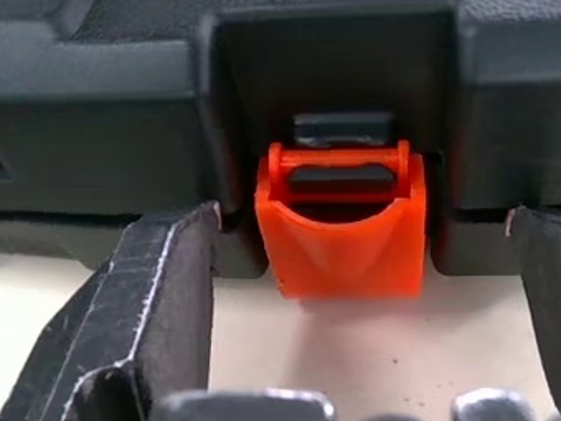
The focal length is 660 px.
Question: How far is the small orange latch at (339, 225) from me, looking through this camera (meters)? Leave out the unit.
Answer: 0.099

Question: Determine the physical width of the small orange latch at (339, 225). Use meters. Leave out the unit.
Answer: 0.027

